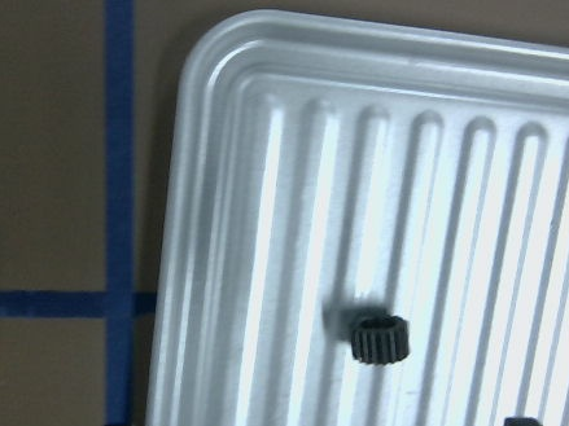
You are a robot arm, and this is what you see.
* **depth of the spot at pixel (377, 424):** 24.3 cm
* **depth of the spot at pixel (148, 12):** 21.2 cm
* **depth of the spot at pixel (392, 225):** 23.2 cm
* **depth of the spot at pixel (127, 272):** 22.4 cm
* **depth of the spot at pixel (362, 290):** 23.5 cm
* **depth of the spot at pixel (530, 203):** 23.8 cm
